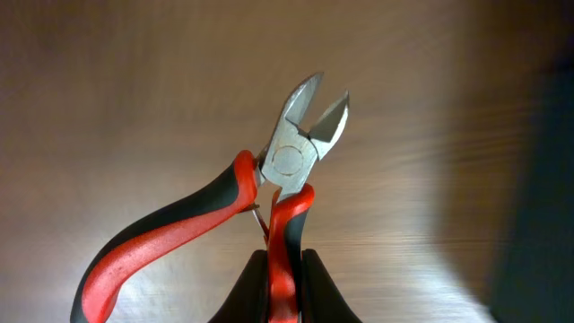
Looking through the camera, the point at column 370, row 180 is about 8.2 inches away.
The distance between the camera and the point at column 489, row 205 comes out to 8.3 inches.
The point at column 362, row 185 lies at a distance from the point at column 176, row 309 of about 7.1 inches.
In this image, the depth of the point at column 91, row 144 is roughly 8.0 inches.
